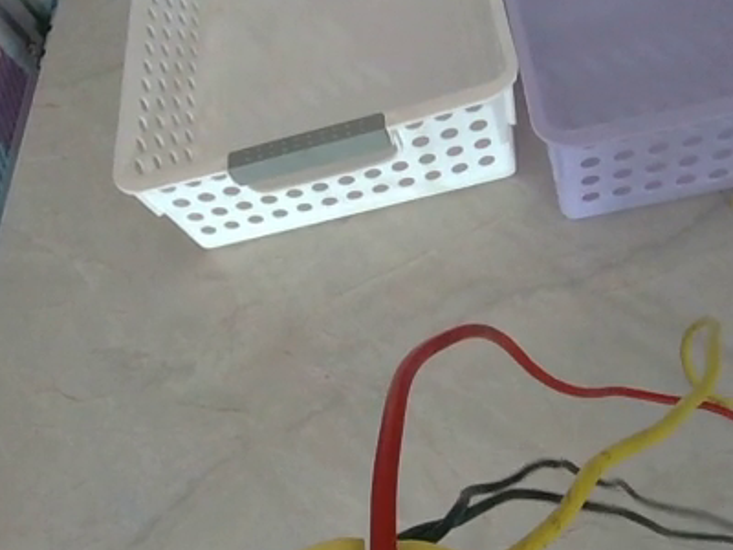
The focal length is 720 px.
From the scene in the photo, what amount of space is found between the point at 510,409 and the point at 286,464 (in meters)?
0.11

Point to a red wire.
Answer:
(385, 472)

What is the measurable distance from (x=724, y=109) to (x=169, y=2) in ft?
1.15

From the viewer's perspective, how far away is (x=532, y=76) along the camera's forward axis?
32.6 centimetres

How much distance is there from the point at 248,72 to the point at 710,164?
304 millimetres

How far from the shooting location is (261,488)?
356 millimetres

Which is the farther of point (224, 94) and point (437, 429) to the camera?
point (224, 94)

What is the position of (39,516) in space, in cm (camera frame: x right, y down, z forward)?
(-17.8, 13.1, 38.5)

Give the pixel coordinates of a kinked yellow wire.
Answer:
(590, 477)

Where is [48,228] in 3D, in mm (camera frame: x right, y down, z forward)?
(-215, -31, 489)

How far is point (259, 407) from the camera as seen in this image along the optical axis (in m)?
0.38

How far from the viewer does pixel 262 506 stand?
1.151 feet

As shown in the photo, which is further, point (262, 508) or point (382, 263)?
point (382, 263)

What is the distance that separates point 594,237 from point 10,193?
0.40 m

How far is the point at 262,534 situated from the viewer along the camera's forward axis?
13.55 inches

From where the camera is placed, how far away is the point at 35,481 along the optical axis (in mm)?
396

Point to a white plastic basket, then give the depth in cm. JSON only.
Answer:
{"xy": [312, 178], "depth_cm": 37.3}

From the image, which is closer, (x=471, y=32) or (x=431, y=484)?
(x=431, y=484)

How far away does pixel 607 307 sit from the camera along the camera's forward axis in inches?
13.76

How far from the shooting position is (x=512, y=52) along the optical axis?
33.4 cm
